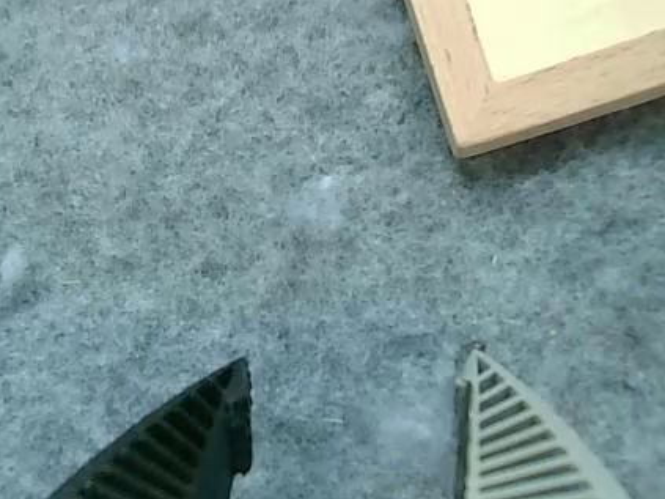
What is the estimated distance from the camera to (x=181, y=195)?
0.14 m

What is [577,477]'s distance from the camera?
9.3 centimetres

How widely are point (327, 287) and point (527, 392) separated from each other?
4.3cm

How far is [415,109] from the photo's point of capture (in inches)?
5.42

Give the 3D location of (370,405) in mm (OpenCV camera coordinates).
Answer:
(7, 29, 133)

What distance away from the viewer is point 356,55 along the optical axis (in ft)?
0.46

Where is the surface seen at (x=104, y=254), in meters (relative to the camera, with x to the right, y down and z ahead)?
(-0.046, 0.001, 0.142)

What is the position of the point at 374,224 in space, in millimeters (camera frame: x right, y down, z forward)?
(8, -5, 136)

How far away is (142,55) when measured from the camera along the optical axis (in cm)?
14.5

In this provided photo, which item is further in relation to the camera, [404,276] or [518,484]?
[404,276]

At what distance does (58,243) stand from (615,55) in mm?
110

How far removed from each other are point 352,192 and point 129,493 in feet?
0.23

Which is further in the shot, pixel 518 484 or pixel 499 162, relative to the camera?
pixel 499 162

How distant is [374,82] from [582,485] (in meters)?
0.08

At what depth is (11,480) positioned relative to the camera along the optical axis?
0.456 ft

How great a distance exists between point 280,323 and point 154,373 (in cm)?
2.7

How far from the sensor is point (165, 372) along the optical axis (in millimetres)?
138

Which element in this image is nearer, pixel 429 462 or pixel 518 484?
pixel 518 484

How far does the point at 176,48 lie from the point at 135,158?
0.93 inches

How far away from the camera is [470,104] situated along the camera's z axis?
12.8 centimetres

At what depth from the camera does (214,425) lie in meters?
0.11
